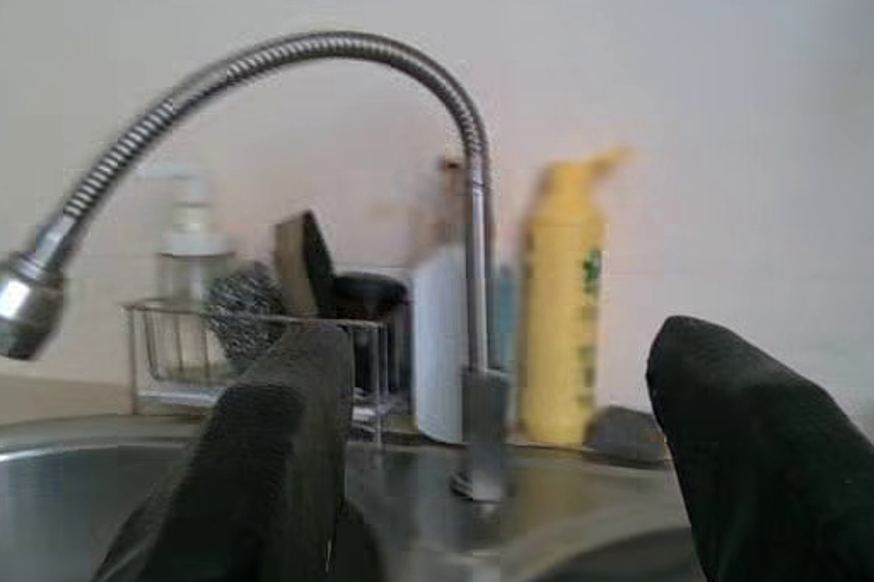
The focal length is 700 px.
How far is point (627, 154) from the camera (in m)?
0.463
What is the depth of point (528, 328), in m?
0.458
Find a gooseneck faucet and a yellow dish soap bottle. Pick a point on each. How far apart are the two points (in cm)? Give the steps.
Gooseneck faucet: pixel (7, 313), depth ~ 30.1 cm
Yellow dish soap bottle: pixel (565, 238), depth ~ 44.2 cm
Offset across the image ~ 27.0 cm
Depth offset = 44.2 - 30.1 = 14.1 cm
Total distance = sqrt(offset across the image**2 + depth offset**2) = sqrt(27.0**2 + 14.1**2) = 30.5 cm
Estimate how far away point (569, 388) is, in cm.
45.4
